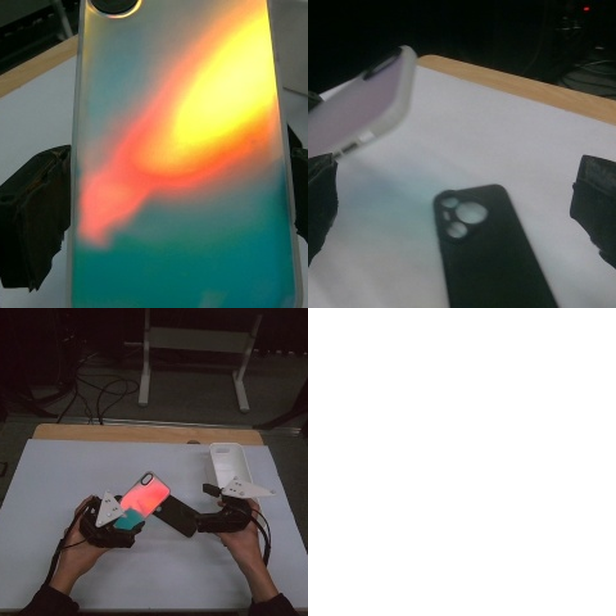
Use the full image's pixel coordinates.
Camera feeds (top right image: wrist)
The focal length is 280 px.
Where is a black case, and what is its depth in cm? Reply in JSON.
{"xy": [488, 257], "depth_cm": 23.1}
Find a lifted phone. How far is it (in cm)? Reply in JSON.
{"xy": [348, 115], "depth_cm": 16.3}
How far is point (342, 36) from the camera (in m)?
1.178
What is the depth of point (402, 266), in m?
0.247
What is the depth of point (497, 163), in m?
0.330
